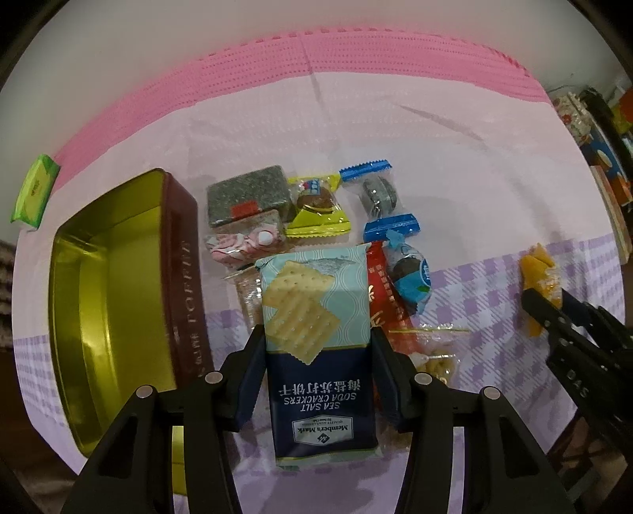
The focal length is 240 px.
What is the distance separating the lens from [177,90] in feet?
0.76

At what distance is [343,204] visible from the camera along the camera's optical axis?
178 millimetres

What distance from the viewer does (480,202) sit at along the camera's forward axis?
0.17m

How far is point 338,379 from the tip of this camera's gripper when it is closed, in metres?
0.03

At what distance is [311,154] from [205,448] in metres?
0.20

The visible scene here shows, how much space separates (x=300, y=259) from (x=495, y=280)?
16.0 centimetres

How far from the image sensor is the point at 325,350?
0.11m

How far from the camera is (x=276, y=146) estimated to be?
0.19 m

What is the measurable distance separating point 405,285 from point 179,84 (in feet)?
1.28

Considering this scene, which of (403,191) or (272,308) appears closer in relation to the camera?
(272,308)

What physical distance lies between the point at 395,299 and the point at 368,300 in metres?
0.05

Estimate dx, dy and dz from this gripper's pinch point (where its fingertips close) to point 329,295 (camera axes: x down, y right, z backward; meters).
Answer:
(-0.022, 0.006, 0.018)

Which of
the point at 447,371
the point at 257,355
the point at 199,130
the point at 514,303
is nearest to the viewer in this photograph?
the point at 257,355

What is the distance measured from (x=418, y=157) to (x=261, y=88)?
0.19 meters

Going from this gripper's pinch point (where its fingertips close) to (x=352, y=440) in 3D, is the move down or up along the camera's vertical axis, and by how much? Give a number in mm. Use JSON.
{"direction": "down", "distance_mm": 52}

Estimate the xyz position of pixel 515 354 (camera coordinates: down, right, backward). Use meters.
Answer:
(0.074, 0.168, -0.146)

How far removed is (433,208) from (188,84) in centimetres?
34.7

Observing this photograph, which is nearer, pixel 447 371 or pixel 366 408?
pixel 366 408

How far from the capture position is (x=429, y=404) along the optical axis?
0.06 meters

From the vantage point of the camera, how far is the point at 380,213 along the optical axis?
161 mm

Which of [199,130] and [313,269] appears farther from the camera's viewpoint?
[199,130]

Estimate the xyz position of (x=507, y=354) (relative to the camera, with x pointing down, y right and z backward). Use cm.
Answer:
(7.2, 15.8, -14.7)

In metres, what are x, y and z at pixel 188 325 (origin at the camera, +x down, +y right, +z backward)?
(0.037, -0.083, -0.139)

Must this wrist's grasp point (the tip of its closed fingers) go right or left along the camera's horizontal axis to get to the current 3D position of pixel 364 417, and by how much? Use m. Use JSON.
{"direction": "right", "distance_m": 0.023}

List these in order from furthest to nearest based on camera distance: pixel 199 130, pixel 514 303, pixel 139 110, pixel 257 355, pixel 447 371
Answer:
pixel 139 110 > pixel 199 130 > pixel 514 303 > pixel 447 371 > pixel 257 355

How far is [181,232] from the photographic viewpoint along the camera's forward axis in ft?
0.50

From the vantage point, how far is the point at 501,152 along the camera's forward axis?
0.608 ft
